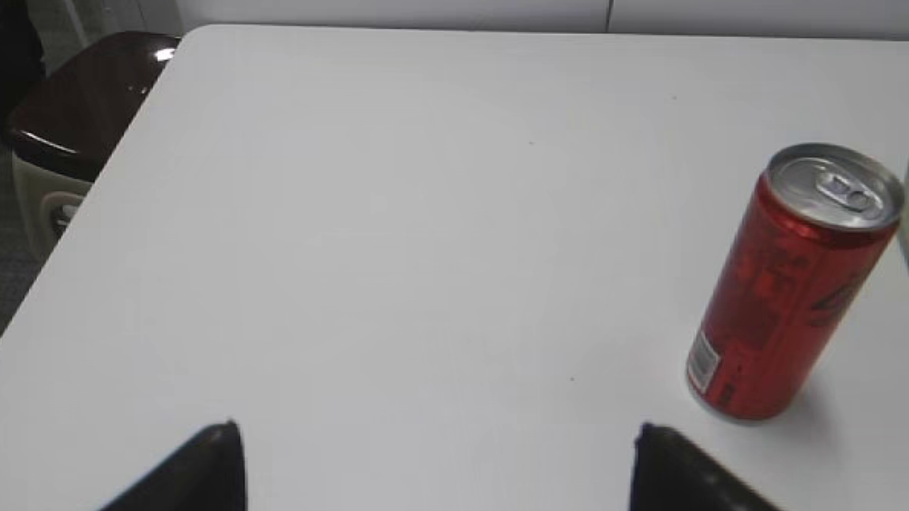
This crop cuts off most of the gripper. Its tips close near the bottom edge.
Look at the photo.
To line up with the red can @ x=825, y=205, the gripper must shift right.
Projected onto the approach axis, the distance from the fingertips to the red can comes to 20.3 cm.
